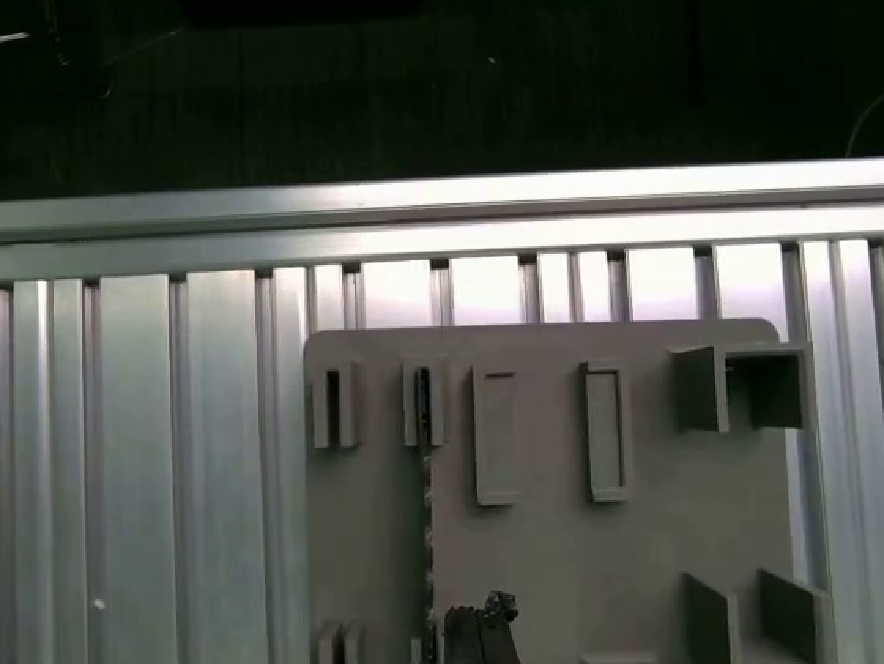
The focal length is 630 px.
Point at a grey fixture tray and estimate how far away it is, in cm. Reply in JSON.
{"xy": [609, 458], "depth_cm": 25.7}
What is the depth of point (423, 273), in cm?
27.8
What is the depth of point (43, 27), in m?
1.05
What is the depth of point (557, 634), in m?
0.26
